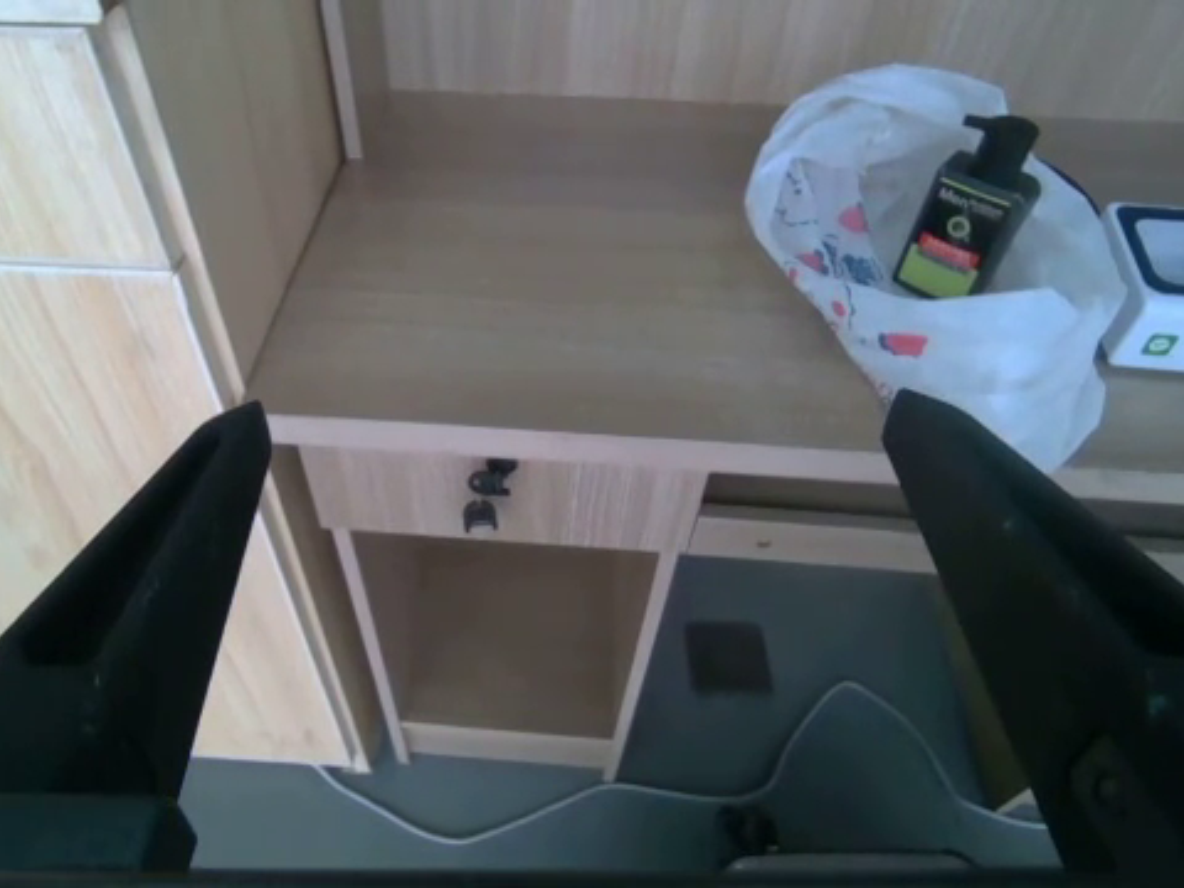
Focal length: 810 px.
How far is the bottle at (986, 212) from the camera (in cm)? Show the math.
Real size ≈ 6.2 cm
Opposite edges: (933, 186), (1017, 228)
Size in the image = sqrt((1017 - 933)^2 + (228 - 186)^2) = 94 px
Distance = focal length * real size / size in the image = 810 * 6.2 / 94 = 53.4 cm
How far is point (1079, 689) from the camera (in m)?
0.084
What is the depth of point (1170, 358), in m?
0.553
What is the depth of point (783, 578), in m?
1.184
